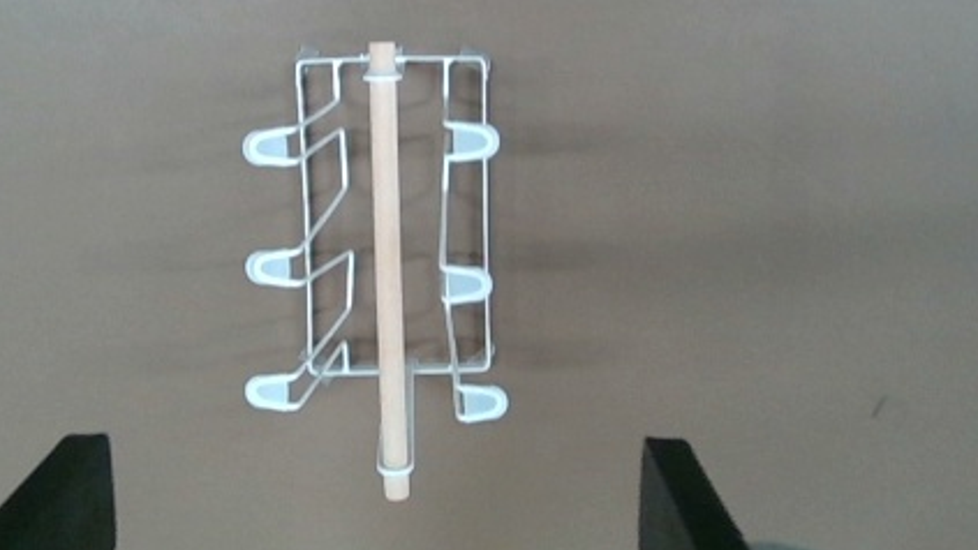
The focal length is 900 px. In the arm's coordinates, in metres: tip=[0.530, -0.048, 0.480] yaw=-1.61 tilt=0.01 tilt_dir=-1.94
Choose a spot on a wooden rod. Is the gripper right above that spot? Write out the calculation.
Wooden rod: pixel (382, 75)
Where the gripper would land: (414, 179)
Offset right in the image ≈ -0.012 m
Offset up in the image ≈ 0.076 m
Image right, in the arm's axes = (cos(yaw), sin(yaw)) = (cos(-1.61), sin(-1.61)) = (-0.039, -0.999)
Image up, in the arm's axes = (-sin(yaw), cos(yaw)) = (0.999, -0.039)
Move = offset right × image right + offset up × image up = -0.012 × (-0.039, -0.999) + 0.076 × (0.999, -0.039) = (0.076, 0.009) m
New position = tip + move = (0.530, -0.048) + (0.076, 0.009) = (0.606, -0.039) m
Distance to move = √(0.076² + 0.009²) = 0.077 m
Lined up (within 0.02 m)? 0.077 ≥ 0.02, so no
